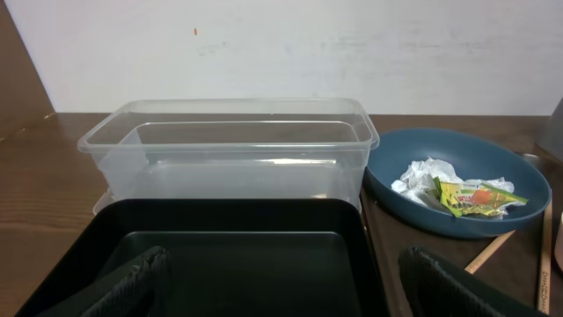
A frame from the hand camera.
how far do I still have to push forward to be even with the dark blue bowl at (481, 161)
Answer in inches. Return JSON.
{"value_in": 11.1}
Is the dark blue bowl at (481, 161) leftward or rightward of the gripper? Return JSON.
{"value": "right"}
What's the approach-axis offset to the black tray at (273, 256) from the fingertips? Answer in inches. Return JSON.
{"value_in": 5.8}
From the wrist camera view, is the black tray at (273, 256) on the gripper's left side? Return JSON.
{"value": true}
